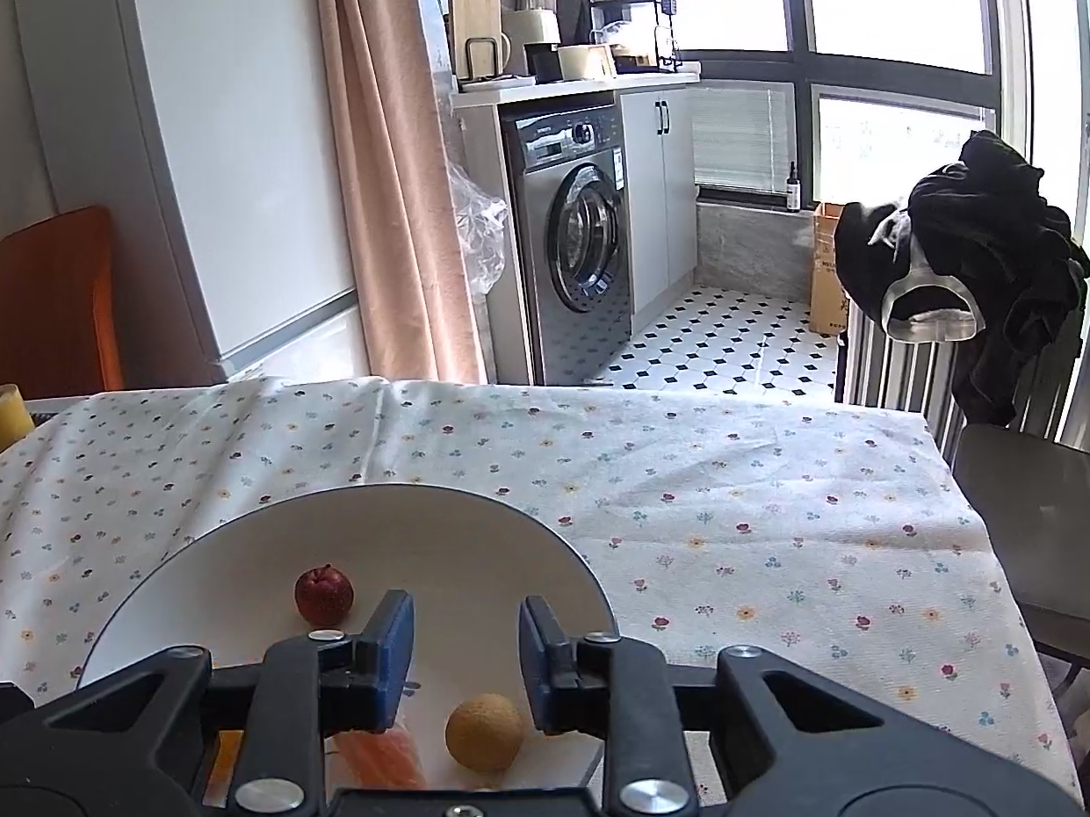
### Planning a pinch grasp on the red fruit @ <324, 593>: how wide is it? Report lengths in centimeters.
2.7 centimetres

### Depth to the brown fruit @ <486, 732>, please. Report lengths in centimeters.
20.4 centimetres

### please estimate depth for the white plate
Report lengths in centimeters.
28.4 centimetres

